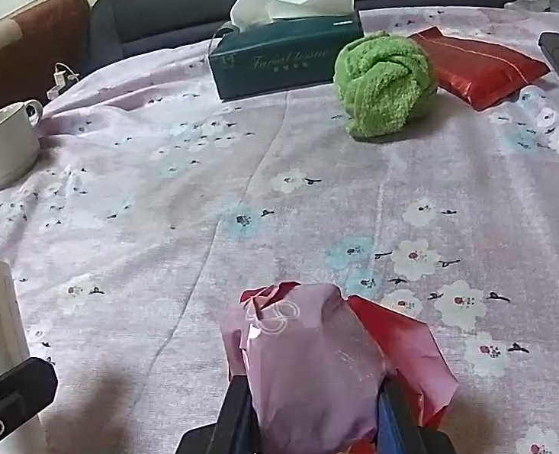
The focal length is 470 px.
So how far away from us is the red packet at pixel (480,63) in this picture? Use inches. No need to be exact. 14 inches
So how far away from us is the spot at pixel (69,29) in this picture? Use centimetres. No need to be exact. 169 centimetres
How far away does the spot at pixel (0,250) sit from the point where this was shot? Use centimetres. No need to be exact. 31 centimetres
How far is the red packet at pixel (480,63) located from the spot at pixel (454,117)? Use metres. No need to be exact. 0.08 metres
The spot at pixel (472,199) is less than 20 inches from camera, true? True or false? true
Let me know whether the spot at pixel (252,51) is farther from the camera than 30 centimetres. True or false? true
